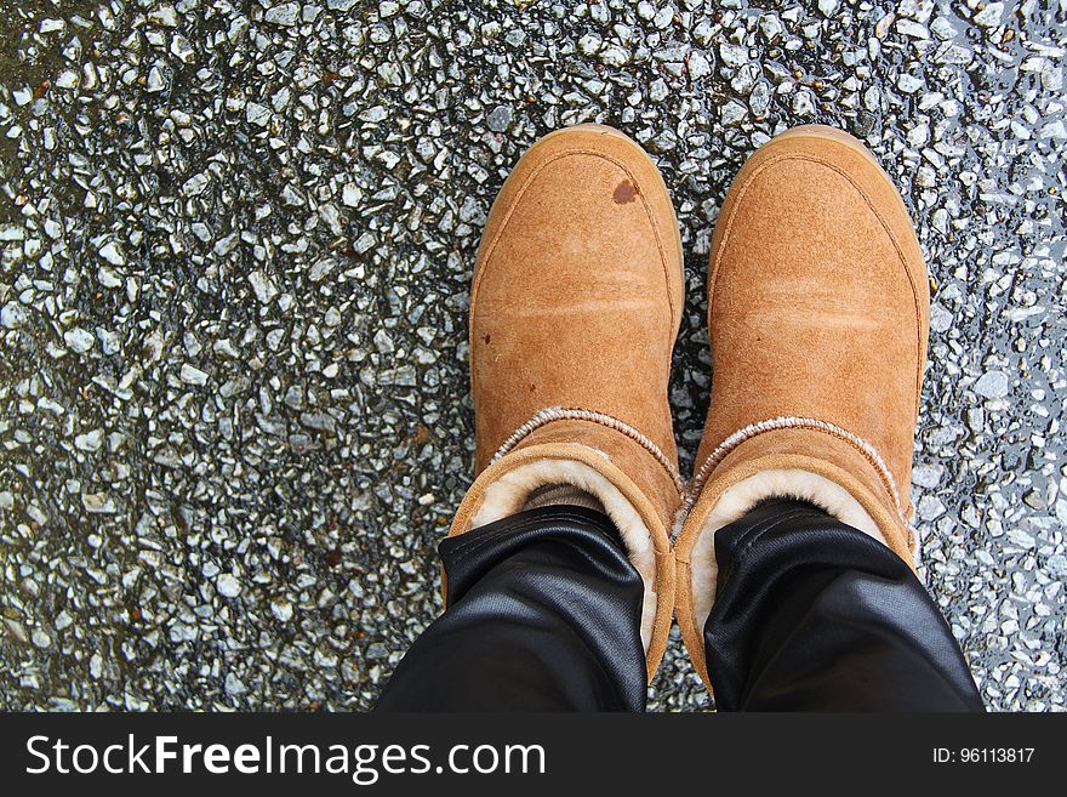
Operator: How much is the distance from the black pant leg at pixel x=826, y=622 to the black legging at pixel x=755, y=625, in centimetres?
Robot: 4.7 cm
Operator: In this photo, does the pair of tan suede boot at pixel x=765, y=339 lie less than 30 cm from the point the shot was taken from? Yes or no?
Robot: no
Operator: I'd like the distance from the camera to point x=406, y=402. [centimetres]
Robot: 62.3 cm
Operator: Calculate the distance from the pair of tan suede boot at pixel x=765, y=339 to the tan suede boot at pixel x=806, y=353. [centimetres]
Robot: 2.2 cm
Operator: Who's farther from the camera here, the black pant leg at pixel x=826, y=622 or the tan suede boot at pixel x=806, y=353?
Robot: the tan suede boot
